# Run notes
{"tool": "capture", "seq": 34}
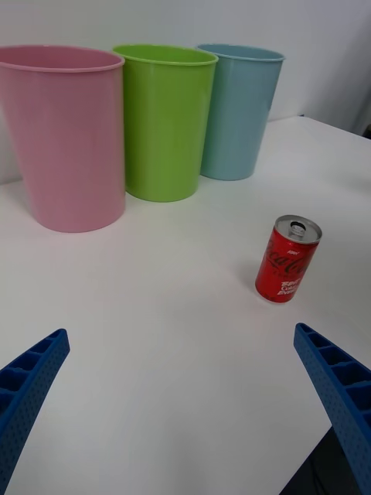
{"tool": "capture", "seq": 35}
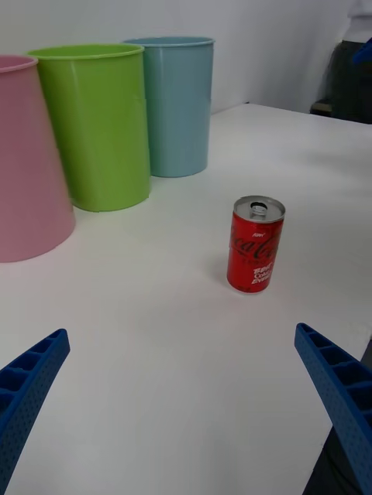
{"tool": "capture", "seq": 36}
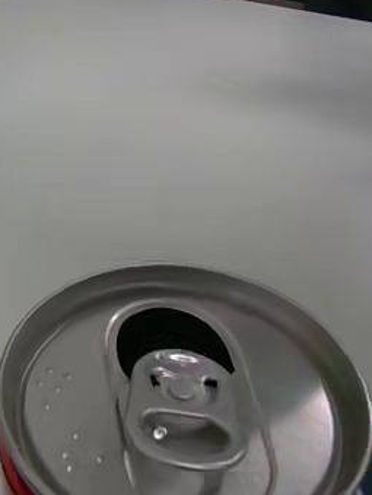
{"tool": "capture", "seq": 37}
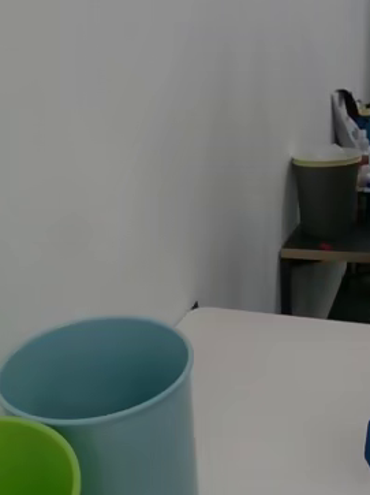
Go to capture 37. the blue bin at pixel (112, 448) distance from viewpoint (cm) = 37.7
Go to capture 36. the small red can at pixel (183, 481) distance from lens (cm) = 7.0
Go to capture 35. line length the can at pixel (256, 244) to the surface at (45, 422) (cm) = 24.3
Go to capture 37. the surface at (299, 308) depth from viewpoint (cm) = 197.6
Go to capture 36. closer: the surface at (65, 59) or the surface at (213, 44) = surface at (65, 59)
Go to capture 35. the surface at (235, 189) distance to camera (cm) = 56.2
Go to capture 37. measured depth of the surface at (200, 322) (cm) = 96.8
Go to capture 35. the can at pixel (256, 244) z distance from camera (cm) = 30.6
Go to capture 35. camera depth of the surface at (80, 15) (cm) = 54.2
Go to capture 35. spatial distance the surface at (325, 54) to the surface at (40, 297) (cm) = 160.6
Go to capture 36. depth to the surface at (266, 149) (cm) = 39.7
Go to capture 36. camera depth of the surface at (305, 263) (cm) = 28.8
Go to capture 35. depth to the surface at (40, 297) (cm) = 35.9
